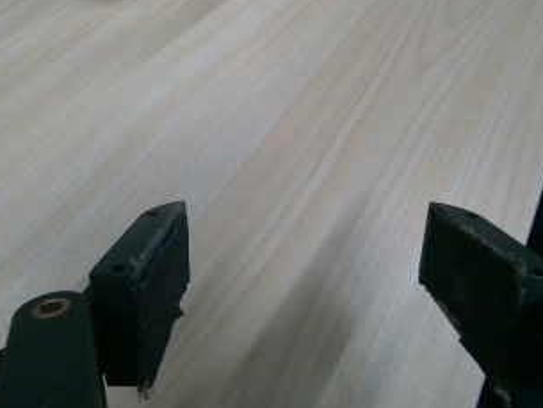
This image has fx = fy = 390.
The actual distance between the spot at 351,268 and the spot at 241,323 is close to 4.2cm.
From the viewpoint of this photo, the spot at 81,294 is 6.5cm away.
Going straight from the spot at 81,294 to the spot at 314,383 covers 8.0cm.
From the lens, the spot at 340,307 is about 12.8cm away.
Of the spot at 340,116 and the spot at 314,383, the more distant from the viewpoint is the spot at 340,116.
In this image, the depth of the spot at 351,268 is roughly 13.4cm.
